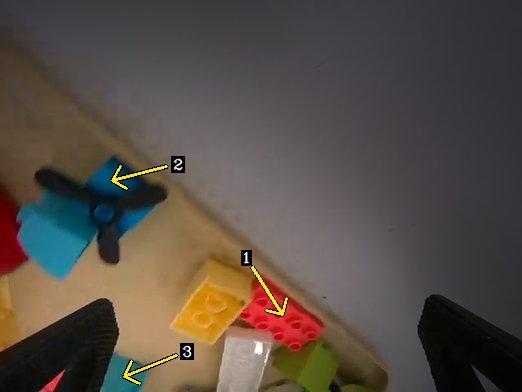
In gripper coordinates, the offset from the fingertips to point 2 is 7.7 cm to the left, 1.2 cm up and 7.4 cm forward.
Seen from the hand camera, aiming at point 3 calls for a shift down.
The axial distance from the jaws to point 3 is 8.5 cm.
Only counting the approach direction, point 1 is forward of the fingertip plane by 8.8 cm.
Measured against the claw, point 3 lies left.
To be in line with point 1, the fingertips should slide 0.9 cm to the right.
